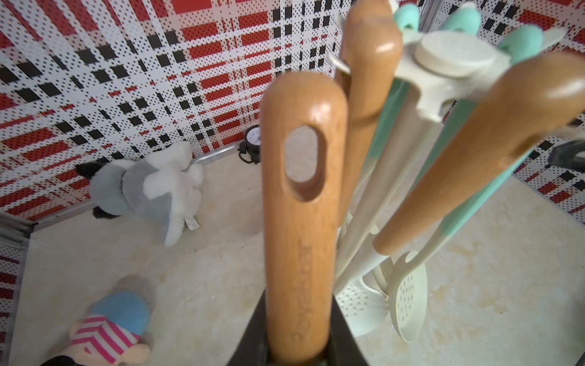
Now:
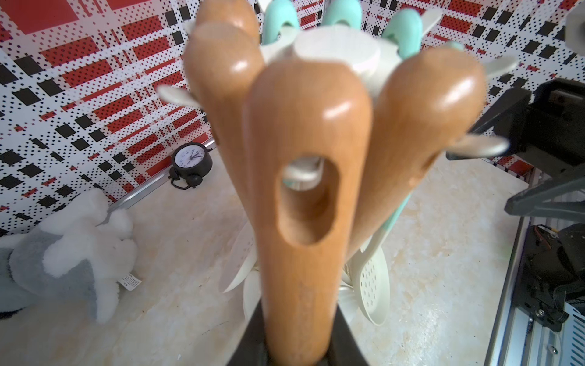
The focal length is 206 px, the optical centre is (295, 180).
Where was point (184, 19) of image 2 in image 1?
[286, 17]
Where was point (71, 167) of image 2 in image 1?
[173, 121]
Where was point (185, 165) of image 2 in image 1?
[253, 143]
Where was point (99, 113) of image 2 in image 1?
[203, 83]
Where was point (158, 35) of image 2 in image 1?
[263, 28]
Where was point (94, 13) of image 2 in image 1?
[223, 4]
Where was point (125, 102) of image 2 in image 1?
[224, 78]
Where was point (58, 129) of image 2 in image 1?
[174, 89]
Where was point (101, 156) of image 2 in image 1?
[195, 118]
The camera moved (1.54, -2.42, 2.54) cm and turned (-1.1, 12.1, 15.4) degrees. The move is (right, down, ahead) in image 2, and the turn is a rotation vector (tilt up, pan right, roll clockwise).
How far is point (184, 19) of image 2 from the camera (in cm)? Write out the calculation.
Same point in image 1: (286, 17)
Lens distortion: small, but non-square pixels can throw off triangulation
Depth ≈ 41.9 cm
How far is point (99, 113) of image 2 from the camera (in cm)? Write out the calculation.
Same point in image 1: (203, 83)
Lens distortion: small, but non-square pixels can throw off triangulation
Depth ≈ 39.7 cm
